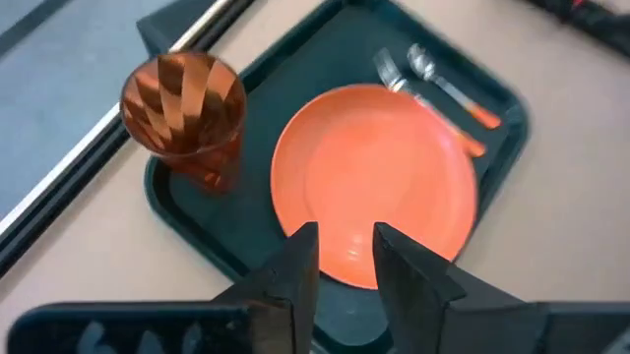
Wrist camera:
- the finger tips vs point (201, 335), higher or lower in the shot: higher
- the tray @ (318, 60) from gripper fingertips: 16 in
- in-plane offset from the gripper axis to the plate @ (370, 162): right: 2 in / down: 3 in
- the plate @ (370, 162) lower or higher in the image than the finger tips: higher
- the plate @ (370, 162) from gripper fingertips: 13 in
